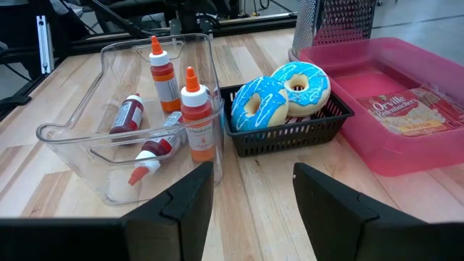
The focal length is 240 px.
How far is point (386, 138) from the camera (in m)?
0.24
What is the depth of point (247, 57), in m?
0.57
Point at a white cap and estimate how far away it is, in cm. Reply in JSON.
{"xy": [193, 98], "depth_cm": 24.6}
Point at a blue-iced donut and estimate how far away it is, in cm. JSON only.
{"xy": [259, 105], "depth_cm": 28.3}
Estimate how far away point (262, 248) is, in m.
0.22
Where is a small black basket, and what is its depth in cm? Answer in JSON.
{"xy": [313, 131], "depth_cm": 29.6}
